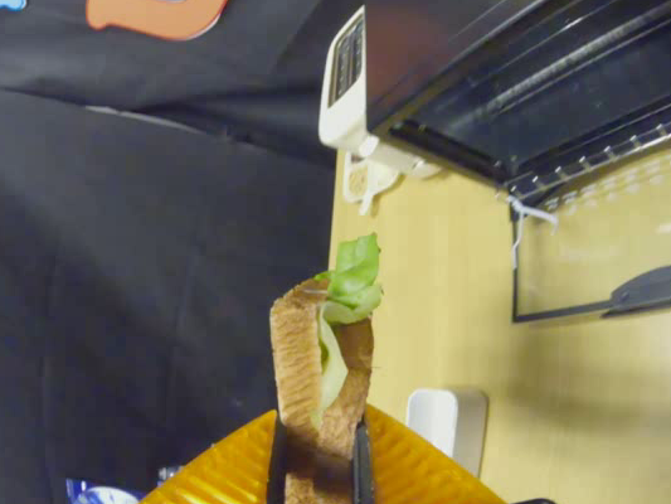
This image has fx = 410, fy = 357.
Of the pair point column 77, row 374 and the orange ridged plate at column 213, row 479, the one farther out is point column 77, row 374.
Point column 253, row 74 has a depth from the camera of 0.72 metres.
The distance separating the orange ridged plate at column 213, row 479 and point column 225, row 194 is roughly 0.88 metres.
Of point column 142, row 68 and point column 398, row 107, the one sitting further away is point column 142, row 68.
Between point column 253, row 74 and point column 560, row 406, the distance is 0.79 metres.
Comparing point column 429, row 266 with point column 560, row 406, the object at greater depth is point column 429, row 266.
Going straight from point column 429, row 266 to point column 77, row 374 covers 0.76 metres.
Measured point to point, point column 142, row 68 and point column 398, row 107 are 0.70 metres apart.
